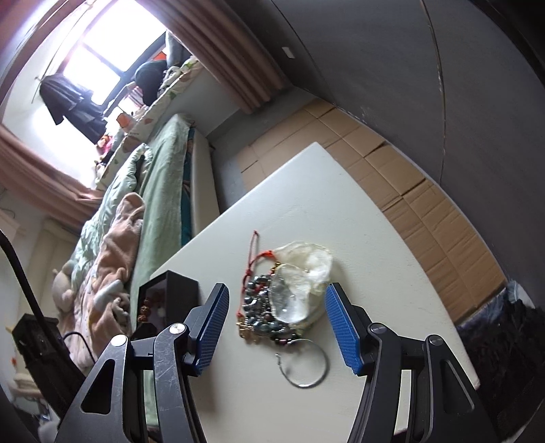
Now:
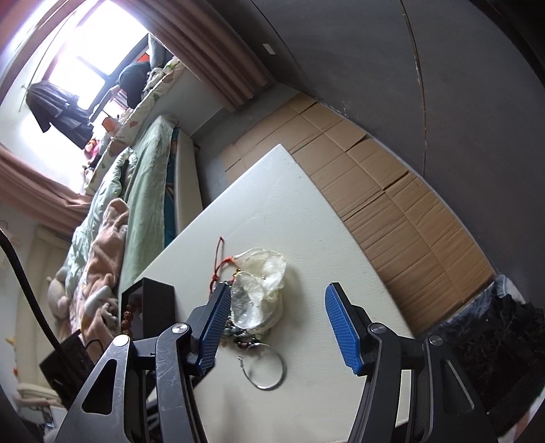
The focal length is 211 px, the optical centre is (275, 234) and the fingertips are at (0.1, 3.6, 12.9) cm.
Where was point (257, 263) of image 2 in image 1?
[300, 257]
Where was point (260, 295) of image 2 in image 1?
[305, 288]
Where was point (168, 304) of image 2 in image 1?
[192, 299]
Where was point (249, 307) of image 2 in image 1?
[290, 301]
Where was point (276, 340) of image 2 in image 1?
[319, 335]
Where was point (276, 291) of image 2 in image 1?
[322, 284]
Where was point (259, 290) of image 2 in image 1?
[304, 283]
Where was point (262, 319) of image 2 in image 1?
[307, 313]
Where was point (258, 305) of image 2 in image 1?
[303, 298]
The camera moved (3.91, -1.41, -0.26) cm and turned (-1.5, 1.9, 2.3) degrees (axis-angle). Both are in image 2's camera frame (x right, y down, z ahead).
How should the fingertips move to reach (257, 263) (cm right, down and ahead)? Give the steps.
In image 1: (300, 257)
Lens distortion: small
Corrected for the turn = (300, 257) rotated by (1.5, -1.9, -2.3) degrees = (294, 250)
Parallax in x = 294 - 257 = 37 px
Pixels from centre = 294 - 275 = 19 px
Depth = (focal length × move right - pixels from centre × move ahead) / parallax = (211 × 3.91 - 19 × (-0.26)) / 37 = (825.01 - (-4.94)) / 37 = 829.95 / 37 = 22.4 cm
Right of the camera = (x - centre x) × depth / focal length = (257 - 275) × 22.4 / 211 = -1.9 cm
Down from the camera = (y - centre y) × depth / focal length = (263 - 234) × 22.4 / 211 = 3.1 cm
From the fingertips = (right, down, depth) - fingertips = (-1.9, 3.1, 22.4) - (0.1, 3.6, 12.9) = (-2.0, -0.5, 9.5) cm
Between the fingers? no
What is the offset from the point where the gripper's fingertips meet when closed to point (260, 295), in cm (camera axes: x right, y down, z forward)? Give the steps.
In image 1: (305, 288)
Lens distortion: small
Corrected for the turn = (305, 288) rotated by (1.5, -1.9, -2.3) degrees = (300, 281)
Parallax in x = 300 - 260 = 40 px
Pixels from centre = 300 - 275 = 25 px
Depth = (focal length × move right - pixels from centre × move ahead) / parallax = (211 × 3.91 - 25 × (-0.26)) / 40 = (825.01 - (-6.5)) / 40 = 831.51 / 40 = 20.8 cm
Right of the camera ≈ -1.6 cm
Down from the camera ≈ 6.2 cm
From the fingertips = (right, down, depth) - fingertips = (-1.6, 6.2, 20.8) - (0.1, 3.6, 12.9) = (-1.7, 2.6, 7.9) cm
Between the fingers? no
